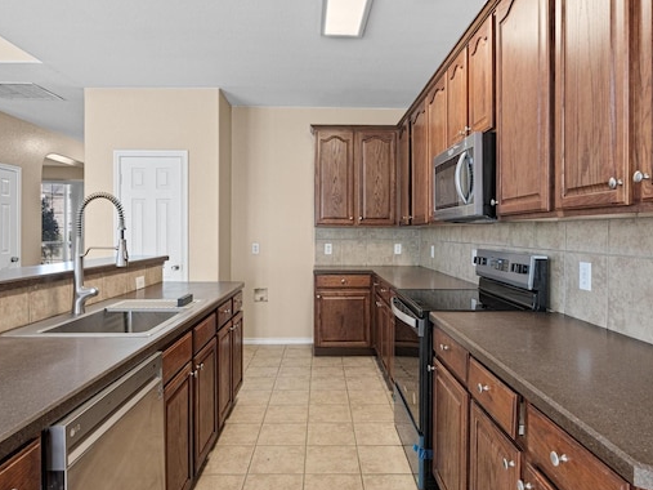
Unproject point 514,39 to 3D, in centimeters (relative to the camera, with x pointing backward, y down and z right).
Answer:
(-180, -86, 78)

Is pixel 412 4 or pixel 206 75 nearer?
pixel 412 4

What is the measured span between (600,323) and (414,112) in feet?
8.38

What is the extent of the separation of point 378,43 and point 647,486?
312cm

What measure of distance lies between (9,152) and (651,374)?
674 cm

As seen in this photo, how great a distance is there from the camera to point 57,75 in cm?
397

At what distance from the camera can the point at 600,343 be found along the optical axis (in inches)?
60.3

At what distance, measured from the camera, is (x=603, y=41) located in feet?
4.06

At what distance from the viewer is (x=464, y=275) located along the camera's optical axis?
11.5 ft

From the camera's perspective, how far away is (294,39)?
316 centimetres

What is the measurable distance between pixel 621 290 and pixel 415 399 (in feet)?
3.66

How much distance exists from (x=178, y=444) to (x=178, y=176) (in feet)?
9.75

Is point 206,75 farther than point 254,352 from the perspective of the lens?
No

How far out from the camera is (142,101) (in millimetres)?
4324

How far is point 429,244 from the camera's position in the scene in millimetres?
4591

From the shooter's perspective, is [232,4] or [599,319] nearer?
[599,319]

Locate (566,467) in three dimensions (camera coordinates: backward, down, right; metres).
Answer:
(-1.00, 0.49, 0.53)

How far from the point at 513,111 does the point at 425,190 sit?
1.59 metres

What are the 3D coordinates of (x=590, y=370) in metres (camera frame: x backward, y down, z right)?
(-1.25, 0.35, 0.74)

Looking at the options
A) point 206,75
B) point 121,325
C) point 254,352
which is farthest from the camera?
point 254,352

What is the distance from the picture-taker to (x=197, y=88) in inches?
169

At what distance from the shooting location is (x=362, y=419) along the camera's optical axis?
3.09 meters

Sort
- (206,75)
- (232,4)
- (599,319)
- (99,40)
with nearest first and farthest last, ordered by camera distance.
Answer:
(599,319), (232,4), (99,40), (206,75)
